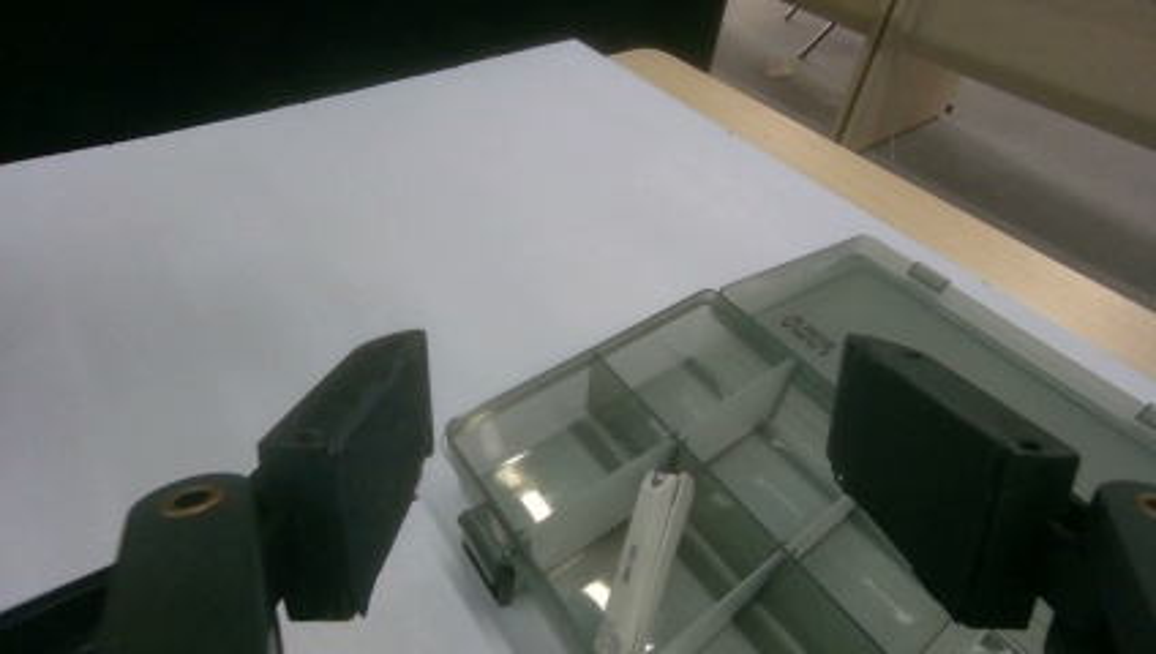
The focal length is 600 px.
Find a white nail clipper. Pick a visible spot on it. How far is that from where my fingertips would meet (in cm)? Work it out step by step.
Where the fingertips would meet: at (623, 361), depth ~ 11.2 cm
White nail clipper: at (669, 486), depth ~ 19.2 cm
Ahead = object depth - fingertip depth = 19.2 - 11.2 = 8.0 cm
Right of the fingertips ~ 2.1 cm
Down from the fingertips ~ 4.5 cm
Straight-line distance = sqrt(ahead**2 + right**2 + down**2) = sqrt(8.0**2 + 2.1**2 + 4.5**2) = 9.4 cm
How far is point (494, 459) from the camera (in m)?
0.227
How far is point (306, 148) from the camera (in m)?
0.393
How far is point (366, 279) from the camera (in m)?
0.308
